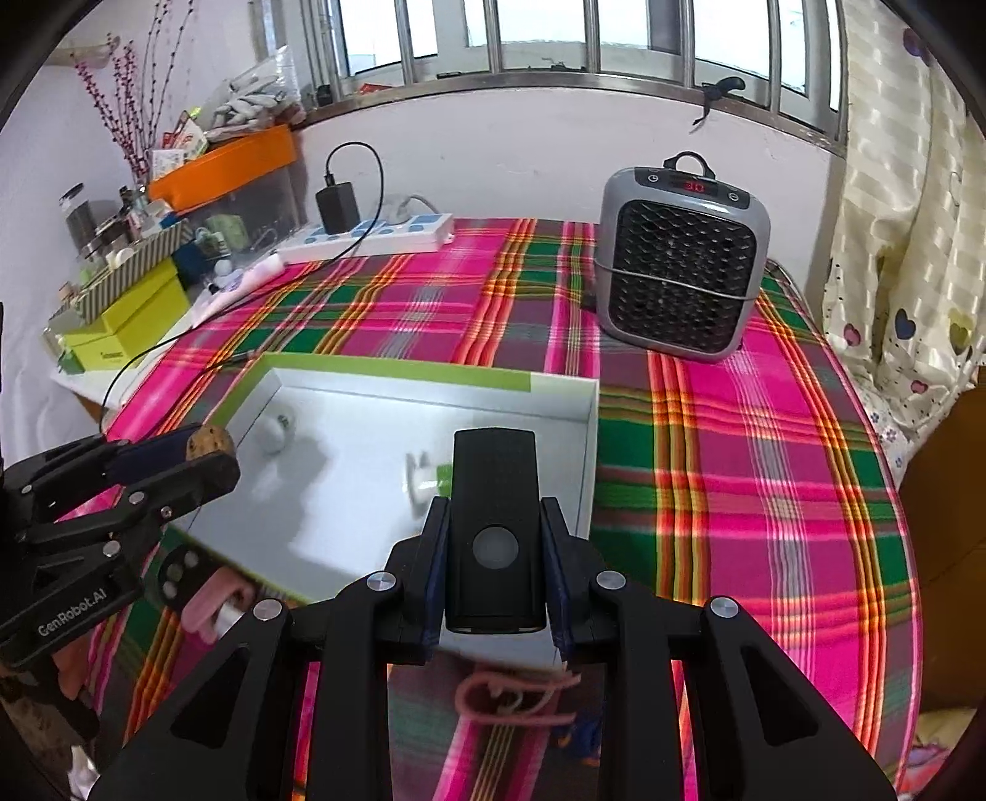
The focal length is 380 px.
The plaid cloth lies at roughly 19.7 centimeters from the camera.
The walnut lies at roughly 13.0 centimeters from the camera.
The grey heater lies at roughly 20.5 centimeters from the camera.
The round button lies at roughly 10.1 centimeters from the camera.
